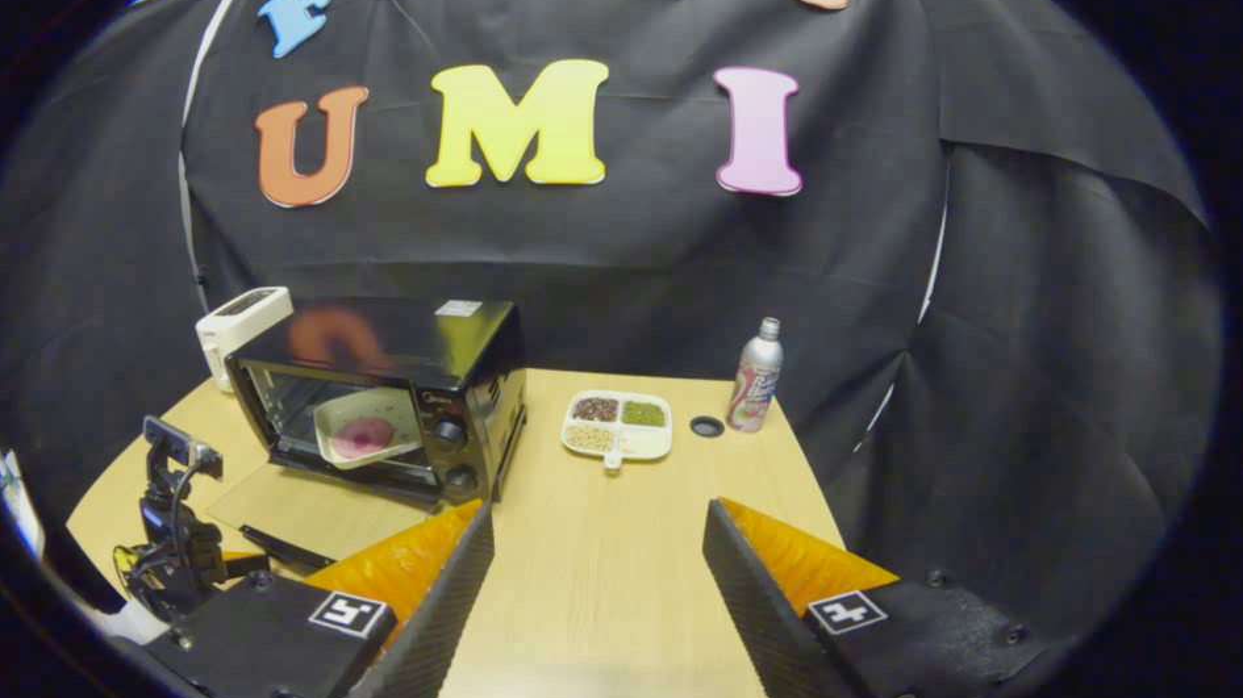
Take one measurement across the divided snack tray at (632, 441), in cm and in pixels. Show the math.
Real span ≈ 16.0 cm
Edges: (562, 425), (671, 435)
Apparent span = sqrt((671 - 562)^2 + (435 - 425)^2) = 109 px
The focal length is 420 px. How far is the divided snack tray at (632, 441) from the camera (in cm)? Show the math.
Depth = focal length * real span / apparent span = 420 * 16.0 / 109 = 61.7 cm
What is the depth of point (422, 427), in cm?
39.6
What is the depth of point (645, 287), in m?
0.762
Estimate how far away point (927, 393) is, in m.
0.671
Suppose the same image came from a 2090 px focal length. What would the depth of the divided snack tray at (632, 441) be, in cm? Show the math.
Depth = focal length * real span / apparent span = 2090 * 16.0 / 109 = 306.8 cm
